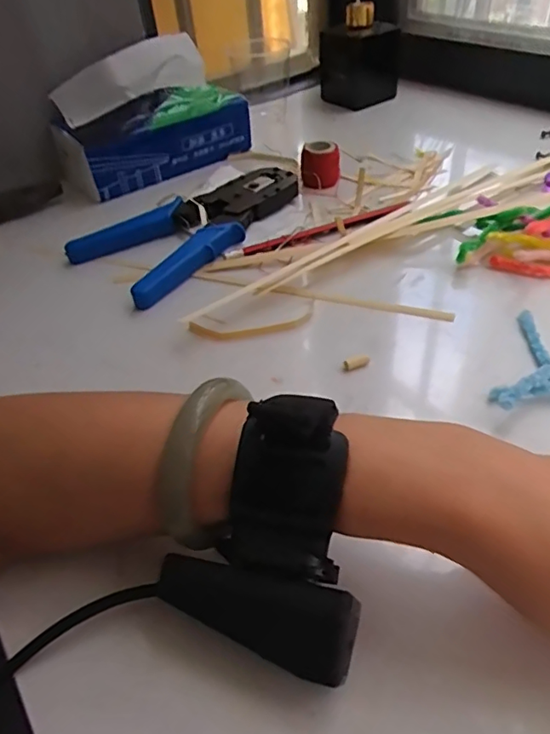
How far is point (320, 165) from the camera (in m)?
0.47
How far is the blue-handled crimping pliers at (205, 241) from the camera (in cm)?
44.2
